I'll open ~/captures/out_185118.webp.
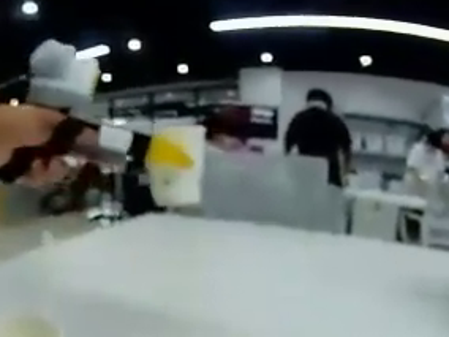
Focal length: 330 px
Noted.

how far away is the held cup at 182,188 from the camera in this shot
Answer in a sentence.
From the viewpoint of this photo, the held cup at 182,188 is 0.36 m away.

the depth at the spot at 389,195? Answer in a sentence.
By my estimate, the spot at 389,195 is 2.87 m from the camera.

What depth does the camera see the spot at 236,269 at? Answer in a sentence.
Measured from the camera, the spot at 236,269 is 0.68 m away.

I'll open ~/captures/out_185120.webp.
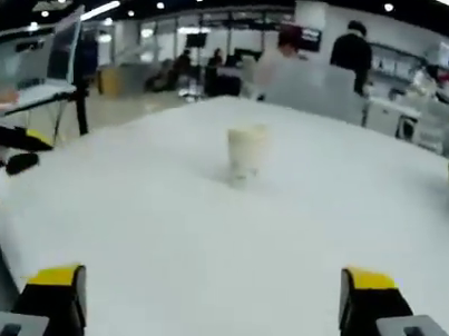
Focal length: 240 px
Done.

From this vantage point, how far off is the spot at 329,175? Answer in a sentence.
From the lens, the spot at 329,175 is about 0.50 m away.

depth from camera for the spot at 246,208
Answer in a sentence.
Relative to the camera, the spot at 246,208 sits at a depth of 0.38 m.

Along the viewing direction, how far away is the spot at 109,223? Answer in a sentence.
The z-distance from the camera to the spot at 109,223 is 0.31 m.

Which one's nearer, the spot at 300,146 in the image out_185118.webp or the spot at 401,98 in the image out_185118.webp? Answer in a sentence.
Of the spot at 300,146 in the image out_185118.webp and the spot at 401,98 in the image out_185118.webp, nearest the camera position is the spot at 300,146 in the image out_185118.webp.

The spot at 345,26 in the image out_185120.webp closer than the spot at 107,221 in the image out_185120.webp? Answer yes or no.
no

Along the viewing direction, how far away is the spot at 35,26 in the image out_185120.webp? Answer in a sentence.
Seen from the camera, the spot at 35,26 in the image out_185120.webp lies at a depth of 3.68 m.

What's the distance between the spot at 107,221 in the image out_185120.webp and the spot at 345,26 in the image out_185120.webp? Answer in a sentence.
Going straight from the spot at 107,221 in the image out_185120.webp to the spot at 345,26 in the image out_185120.webp covers 5.42 m.

